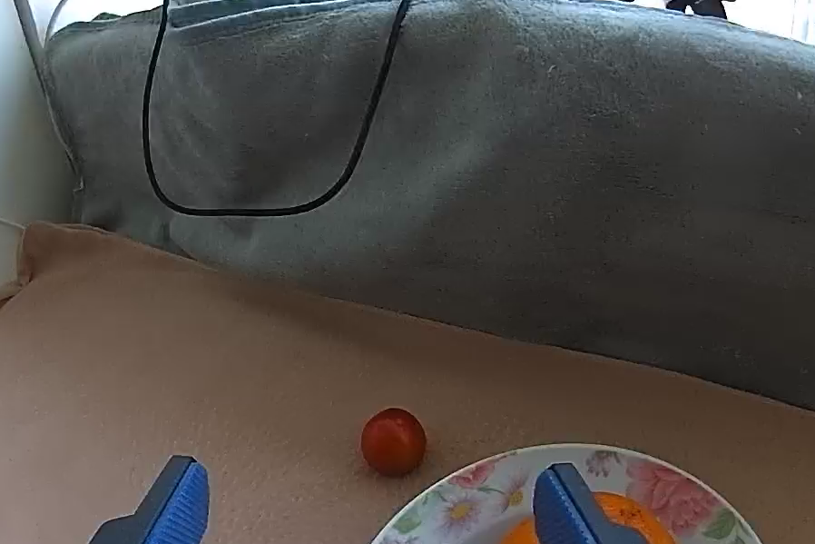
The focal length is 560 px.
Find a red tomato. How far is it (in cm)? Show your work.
Location: (396, 440)
Opposite edges: (393, 408), (393, 475)
Span in the image = 475 - 408 = 67 px
Actual span ≈ 3.2 cm
Depth = focal length × actual span / span in the image = 560 × 3.2 / 67 = 26.7 cm
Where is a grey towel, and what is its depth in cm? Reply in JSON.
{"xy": [738, 207], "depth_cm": 18.9}
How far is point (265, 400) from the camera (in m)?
0.32
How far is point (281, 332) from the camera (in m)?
0.35
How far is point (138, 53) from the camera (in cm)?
32.1
